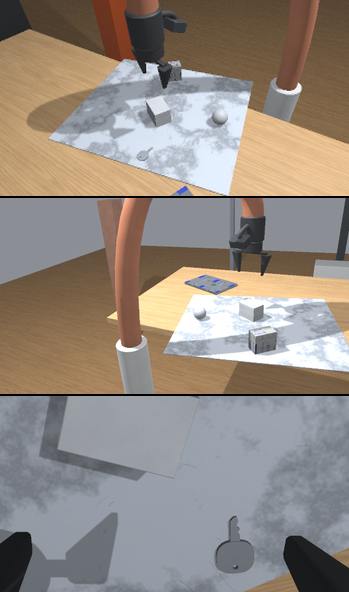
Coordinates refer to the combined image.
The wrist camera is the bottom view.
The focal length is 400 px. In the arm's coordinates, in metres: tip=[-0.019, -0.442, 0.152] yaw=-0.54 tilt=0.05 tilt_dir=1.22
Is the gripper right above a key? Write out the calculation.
Key: at (235, 552)
Going straight down, the gripper lands at: (152, 445)
Error right in the picture ≈ 0.062 m
Error up in the picture ≈ -0.094 m
Picture right, in the arm's axes = (cos(yaw), sin(yaw)) = (cos(-0.54), sin(-0.54)) = (0.858, -0.514)
Picture up, in the arm's axes = (-sin(yaw), cos(yaw)) = (0.514, 0.858)
Move = error right × picture right + error up × picture up = 0.062 × (0.858, -0.514) + (-0.094) × (0.514, 0.858) = (0.005, -0.113) m
Goal = tip + move = (-0.019, -0.442) + (0.005, -0.113) = (-0.014, -0.555) m
Length of the move = √(0.005² + (-0.113)²) = 0.113 m
Lined up (within 0.02 m)? 0.113 ≥ 0.02, so no
